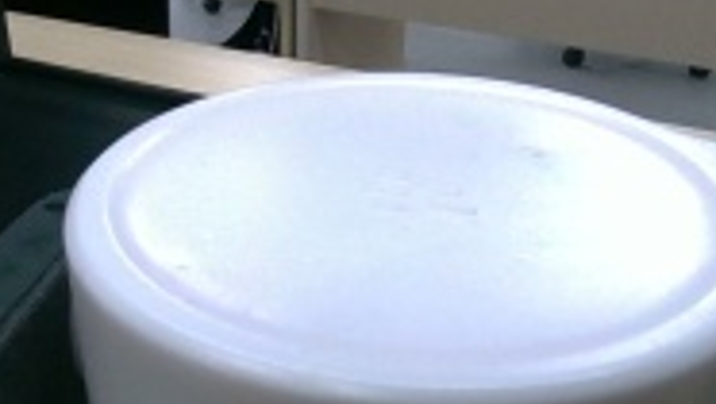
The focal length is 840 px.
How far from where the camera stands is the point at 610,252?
6.7 centimetres

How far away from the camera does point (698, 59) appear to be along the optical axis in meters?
1.48

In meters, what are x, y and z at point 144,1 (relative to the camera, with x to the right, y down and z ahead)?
(-0.386, -0.363, 1.510)

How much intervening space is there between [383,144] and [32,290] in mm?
36

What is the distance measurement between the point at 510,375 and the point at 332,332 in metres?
0.01

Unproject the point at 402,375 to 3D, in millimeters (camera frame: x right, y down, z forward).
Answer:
(3, 11, 55)

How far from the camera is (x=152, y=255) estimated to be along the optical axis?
0.07 meters

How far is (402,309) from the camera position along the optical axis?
0.06 meters

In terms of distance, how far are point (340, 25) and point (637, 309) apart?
6.379ft

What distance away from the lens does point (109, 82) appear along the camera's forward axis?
43.6 centimetres

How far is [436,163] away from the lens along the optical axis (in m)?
0.08

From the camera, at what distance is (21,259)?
0.08 metres

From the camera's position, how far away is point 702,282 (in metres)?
0.06

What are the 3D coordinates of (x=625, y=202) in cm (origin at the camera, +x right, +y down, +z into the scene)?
(2.4, 0.0, 7.4)

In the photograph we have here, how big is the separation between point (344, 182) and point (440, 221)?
1.1cm

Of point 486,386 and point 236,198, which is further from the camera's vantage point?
point 236,198

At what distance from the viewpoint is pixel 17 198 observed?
329 mm

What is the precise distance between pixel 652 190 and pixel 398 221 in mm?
24
